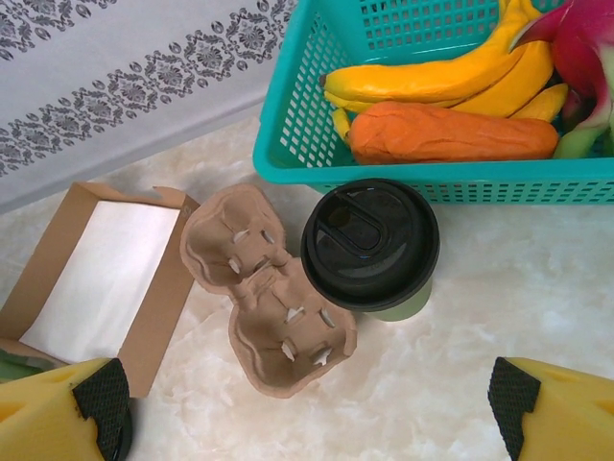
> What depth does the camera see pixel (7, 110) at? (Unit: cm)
50.5 centimeters.
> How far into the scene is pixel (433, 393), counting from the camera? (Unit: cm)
28.7 centimeters.
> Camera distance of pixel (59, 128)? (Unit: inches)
21.1 inches.
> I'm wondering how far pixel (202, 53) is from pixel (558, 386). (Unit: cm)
49.5 centimeters.
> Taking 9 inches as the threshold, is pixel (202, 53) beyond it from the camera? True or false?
True.
